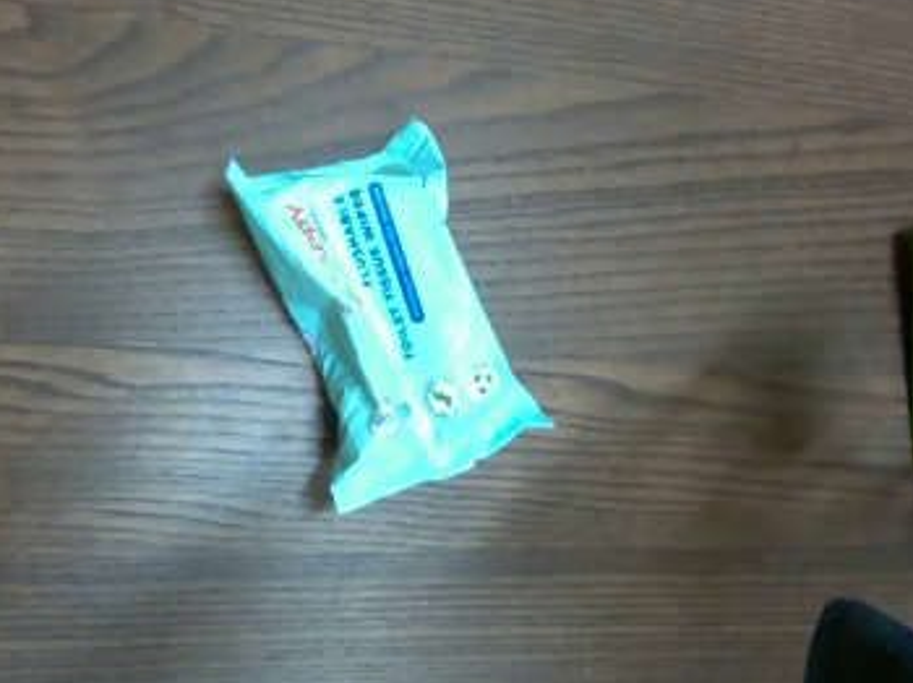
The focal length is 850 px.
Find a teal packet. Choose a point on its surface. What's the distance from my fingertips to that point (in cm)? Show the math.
Where the fingertips would meet: at (338, 646), depth ≈ 9.5 cm
Teal packet: at (348, 217), depth ≈ 28.6 cm
Ahead = object depth − fingertip depth = 28.6 − 9.5 = 19.1 cm
Right of the fingertips ≈ 0.1 cm
Down from the fingertips ≈ -7.7 cm
Distance = √(ahead² + right² + down²) = √(19.1² + 0.1² + (-7.7)²) = 20.6 cm
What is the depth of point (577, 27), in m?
0.356
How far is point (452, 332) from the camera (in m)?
0.288
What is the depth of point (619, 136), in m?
0.354
